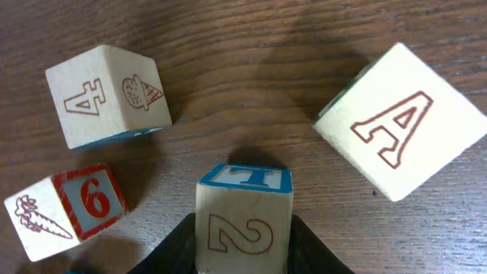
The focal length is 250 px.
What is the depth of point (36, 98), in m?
0.133
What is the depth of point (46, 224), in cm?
9.8
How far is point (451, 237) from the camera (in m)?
0.089
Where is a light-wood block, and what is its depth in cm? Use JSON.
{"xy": [399, 122], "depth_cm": 6.1}
